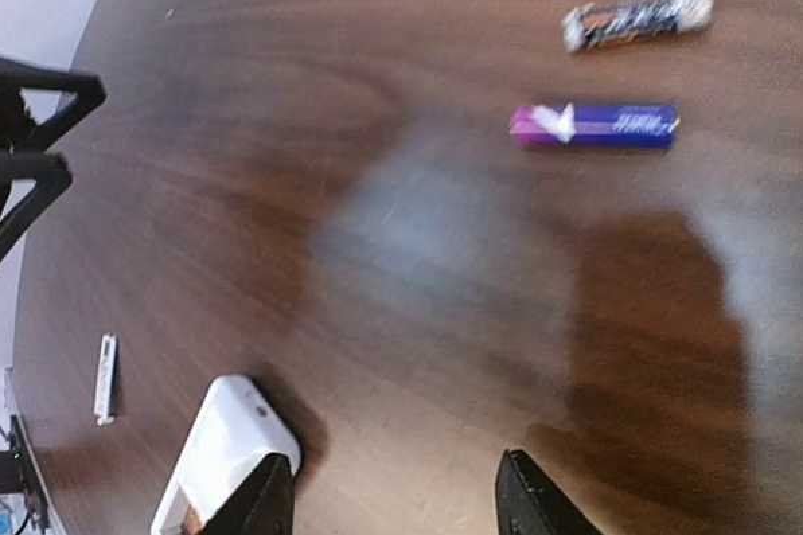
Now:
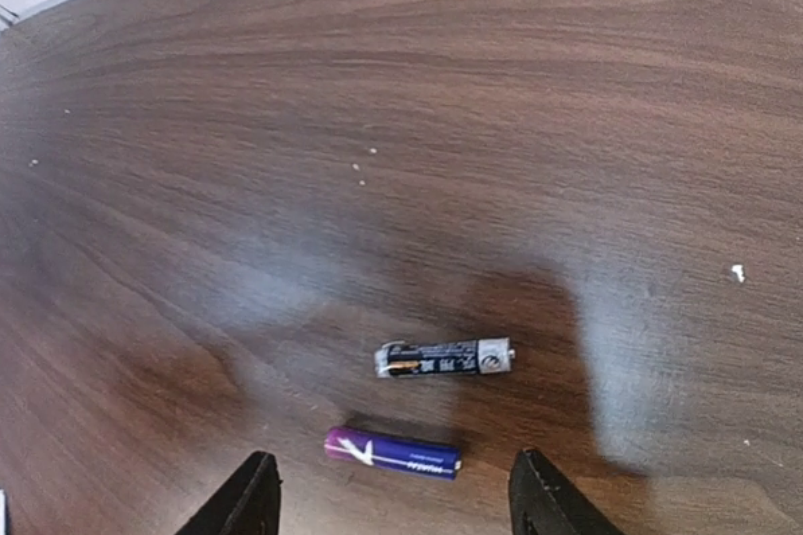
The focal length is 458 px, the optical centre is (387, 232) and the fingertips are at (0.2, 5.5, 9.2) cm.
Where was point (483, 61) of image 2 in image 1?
out of view
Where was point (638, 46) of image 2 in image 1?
out of view
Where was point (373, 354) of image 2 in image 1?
[558, 23]
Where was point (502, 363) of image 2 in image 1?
[703, 12]
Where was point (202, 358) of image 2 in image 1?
[358, 91]
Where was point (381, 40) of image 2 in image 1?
out of view
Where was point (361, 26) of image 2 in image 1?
out of view
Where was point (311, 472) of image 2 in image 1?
[492, 181]
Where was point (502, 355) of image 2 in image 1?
[702, 3]
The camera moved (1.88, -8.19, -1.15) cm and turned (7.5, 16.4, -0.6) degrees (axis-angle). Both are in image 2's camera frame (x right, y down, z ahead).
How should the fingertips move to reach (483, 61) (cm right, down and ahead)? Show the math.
In image 1: out of view, so can't triangulate
Depth ≈ 16.6 cm
Right of the camera ≈ 3.7 cm
Down from the camera ≈ -6.6 cm
From the fingertips = (right, down, depth) − fingertips = (3.7, -6.6, 16.6) − (0.2, 5.5, 9.2) = (3.5, -12.1, 7.4) cm
Is that point where the fingertips would close? no
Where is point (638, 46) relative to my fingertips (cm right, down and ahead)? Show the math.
In image 1: out of view, so can't triangulate
Depth ≈ 14.6 cm
Right of the camera ≈ 9.6 cm
Down from the camera ≈ -7.1 cm
From the fingertips = (right, down, depth) − fingertips = (9.6, -7.1, 14.6) − (0.2, 5.5, 9.2) = (9.4, -12.6, 5.4) cm
Is that point where the fingertips would close? no
